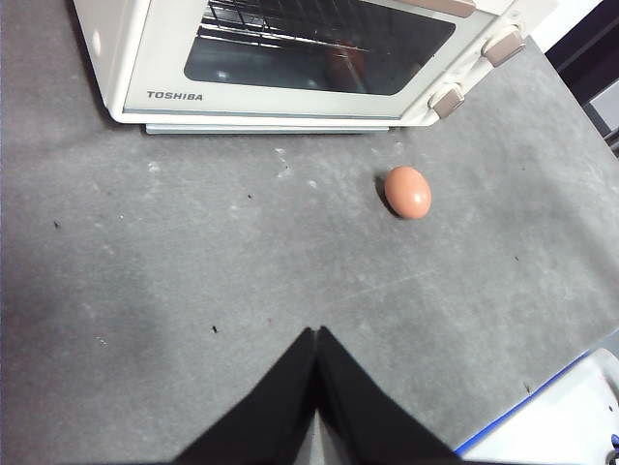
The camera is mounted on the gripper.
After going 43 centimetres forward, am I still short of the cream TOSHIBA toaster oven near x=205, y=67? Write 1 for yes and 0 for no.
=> 0
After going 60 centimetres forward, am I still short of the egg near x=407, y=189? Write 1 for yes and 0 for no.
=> 0
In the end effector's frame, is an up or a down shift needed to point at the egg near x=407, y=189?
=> Move down.
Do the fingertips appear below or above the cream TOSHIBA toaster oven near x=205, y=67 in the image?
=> In the image, the fingertips are below the cream TOSHIBA toaster oven near x=205, y=67.
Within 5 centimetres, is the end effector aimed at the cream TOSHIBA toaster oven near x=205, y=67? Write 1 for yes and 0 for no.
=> 0
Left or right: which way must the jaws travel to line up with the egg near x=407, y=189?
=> Looks like right.
